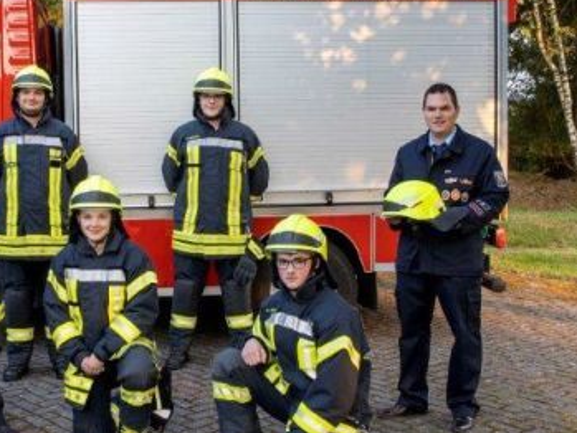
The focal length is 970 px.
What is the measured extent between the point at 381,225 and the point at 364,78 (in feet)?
3.32

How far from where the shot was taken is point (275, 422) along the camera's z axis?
512cm

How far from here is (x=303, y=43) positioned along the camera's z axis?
6618 millimetres

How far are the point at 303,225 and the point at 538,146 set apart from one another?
694 inches

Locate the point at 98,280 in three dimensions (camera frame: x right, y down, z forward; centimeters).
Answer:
(-92, 31, 467)

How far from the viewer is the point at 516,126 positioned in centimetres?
2136

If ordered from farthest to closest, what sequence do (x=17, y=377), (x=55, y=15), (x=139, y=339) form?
(x=55, y=15)
(x=17, y=377)
(x=139, y=339)

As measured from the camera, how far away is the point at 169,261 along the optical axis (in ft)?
21.5

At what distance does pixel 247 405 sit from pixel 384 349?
286cm

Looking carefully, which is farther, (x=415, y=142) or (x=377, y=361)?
(x=377, y=361)

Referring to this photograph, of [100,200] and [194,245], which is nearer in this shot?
[100,200]

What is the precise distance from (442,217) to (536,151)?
54.1 ft

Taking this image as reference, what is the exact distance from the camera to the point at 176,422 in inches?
201

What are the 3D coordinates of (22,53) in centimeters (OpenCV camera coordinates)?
(-173, -106, 619)

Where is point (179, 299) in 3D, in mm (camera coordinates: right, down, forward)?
(-694, 530, 6141)

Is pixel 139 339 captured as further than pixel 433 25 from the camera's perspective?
No

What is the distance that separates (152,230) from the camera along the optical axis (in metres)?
6.52

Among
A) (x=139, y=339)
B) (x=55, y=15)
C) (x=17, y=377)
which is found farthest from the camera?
(x=55, y=15)

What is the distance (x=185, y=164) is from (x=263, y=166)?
1.62ft

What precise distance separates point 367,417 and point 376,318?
11.7 feet

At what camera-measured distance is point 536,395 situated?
583cm

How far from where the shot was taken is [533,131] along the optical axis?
21.3 meters

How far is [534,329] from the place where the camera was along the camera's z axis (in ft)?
25.4
